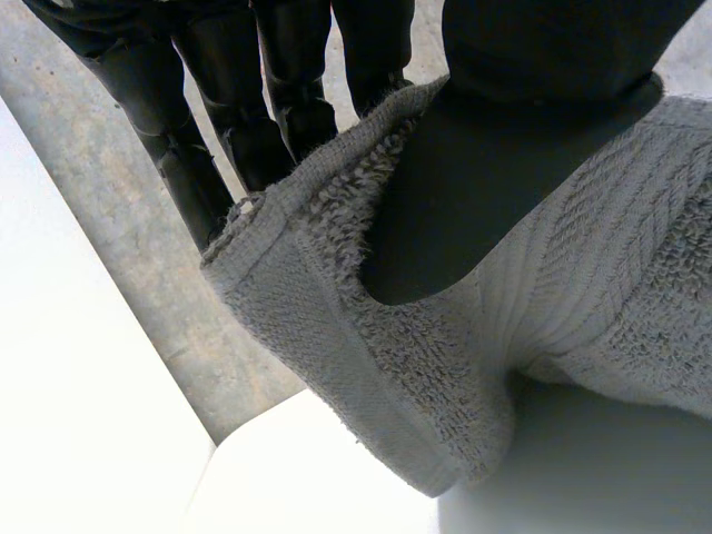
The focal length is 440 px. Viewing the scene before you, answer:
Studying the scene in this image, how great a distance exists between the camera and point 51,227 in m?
0.513

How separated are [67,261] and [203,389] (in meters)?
0.246

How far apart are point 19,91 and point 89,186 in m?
0.146

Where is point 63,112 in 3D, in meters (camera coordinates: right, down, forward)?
(-0.390, -0.210, 0.575)

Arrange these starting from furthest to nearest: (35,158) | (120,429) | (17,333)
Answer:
(35,158) > (120,429) > (17,333)

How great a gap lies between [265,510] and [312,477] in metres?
0.054

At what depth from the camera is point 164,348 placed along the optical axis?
613 millimetres

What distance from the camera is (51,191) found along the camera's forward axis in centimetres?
55.3

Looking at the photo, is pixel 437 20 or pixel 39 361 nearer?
pixel 39 361

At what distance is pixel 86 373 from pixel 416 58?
1.871 ft

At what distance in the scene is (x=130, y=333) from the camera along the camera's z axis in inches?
22.13

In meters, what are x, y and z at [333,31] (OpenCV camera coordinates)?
(-0.033, -0.332, 0.602)

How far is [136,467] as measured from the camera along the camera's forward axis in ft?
1.446

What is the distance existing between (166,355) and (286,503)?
29.6 centimetres

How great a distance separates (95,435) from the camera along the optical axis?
0.412 metres

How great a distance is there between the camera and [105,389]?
18.07 inches

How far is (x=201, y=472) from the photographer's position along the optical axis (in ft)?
1.801

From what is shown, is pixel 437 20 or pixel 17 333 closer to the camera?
pixel 17 333

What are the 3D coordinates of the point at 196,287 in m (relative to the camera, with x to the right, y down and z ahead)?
(-0.225, 0.024, 0.612)

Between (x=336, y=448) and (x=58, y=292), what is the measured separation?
345 millimetres

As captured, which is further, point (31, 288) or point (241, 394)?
point (241, 394)

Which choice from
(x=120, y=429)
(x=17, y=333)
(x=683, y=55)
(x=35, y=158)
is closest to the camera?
(x=17, y=333)

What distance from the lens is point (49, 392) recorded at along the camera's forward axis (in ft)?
1.266
